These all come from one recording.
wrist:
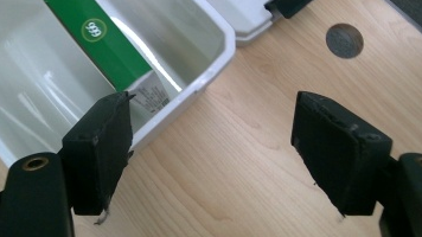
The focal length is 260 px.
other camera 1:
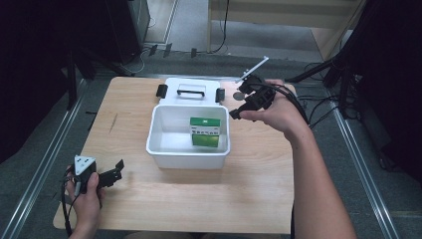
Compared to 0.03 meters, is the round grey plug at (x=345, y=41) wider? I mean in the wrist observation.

Yes

